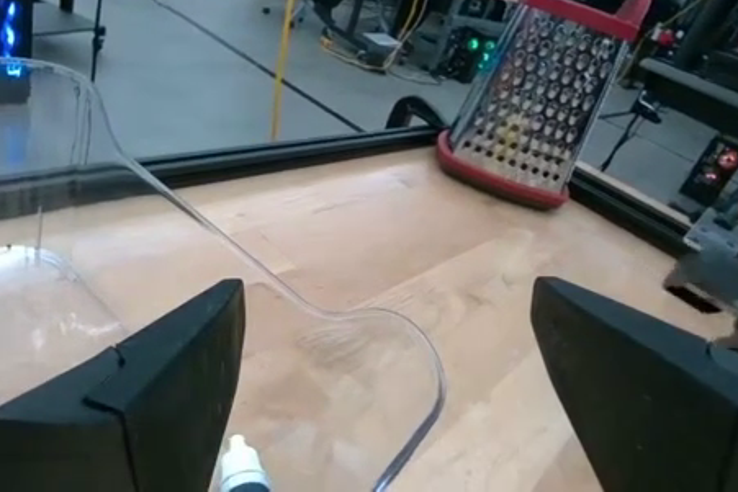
Please estimate how far the white-tipped bottle lies ahead of the gripper tips along its pointing axis.
Answer:
2.8 in forward.
